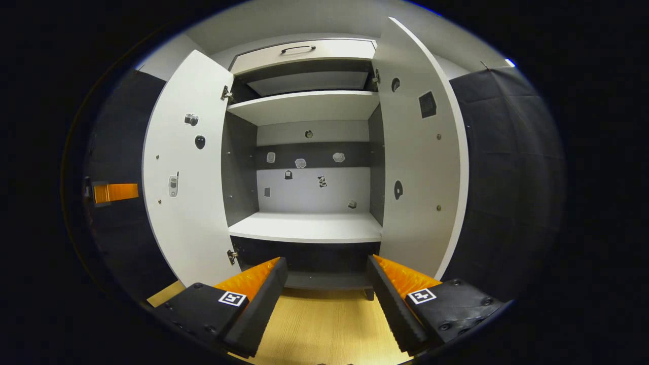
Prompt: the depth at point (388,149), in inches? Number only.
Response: 14.0

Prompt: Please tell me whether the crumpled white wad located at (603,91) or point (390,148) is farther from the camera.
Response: Not visible.

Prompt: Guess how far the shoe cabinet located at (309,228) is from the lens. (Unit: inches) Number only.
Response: 19.6

